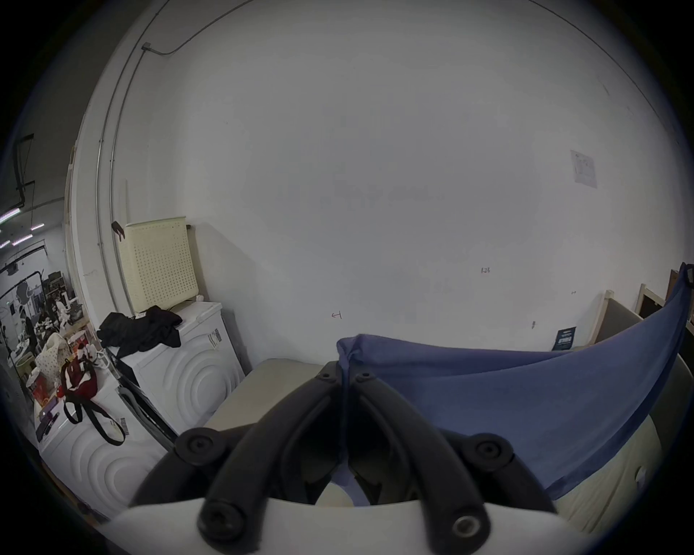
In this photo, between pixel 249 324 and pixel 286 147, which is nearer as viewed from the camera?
pixel 286 147

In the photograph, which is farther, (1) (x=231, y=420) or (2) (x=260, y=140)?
(2) (x=260, y=140)

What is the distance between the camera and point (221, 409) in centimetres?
63.9

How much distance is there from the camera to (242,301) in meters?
1.022

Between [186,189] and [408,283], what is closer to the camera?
[408,283]

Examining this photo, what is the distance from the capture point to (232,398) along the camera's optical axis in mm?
707

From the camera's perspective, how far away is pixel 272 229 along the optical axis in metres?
0.858

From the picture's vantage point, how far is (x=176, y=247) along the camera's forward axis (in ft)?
2.681

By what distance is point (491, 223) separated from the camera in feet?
2.136

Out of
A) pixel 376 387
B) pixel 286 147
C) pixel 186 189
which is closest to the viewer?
pixel 376 387

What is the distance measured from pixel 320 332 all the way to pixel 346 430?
2.947ft

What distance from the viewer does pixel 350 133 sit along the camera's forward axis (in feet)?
2.193

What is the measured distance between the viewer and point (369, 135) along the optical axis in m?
0.658

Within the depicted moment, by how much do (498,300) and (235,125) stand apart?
148.8 cm

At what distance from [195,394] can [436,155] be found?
4.639ft

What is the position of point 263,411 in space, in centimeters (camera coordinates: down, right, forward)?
(52.8, -33.2, 65.6)

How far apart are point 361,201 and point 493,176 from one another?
54.1cm

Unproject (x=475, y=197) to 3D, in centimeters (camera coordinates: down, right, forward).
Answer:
(-30.6, 48.3, 64.0)

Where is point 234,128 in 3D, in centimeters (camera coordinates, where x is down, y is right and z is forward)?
(-74.6, -56.3, 74.0)

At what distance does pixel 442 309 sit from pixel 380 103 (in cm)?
87.7

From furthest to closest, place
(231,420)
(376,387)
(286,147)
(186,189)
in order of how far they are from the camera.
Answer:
(186,189), (286,147), (231,420), (376,387)

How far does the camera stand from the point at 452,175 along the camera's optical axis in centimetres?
63.6

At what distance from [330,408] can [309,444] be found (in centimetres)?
1.9
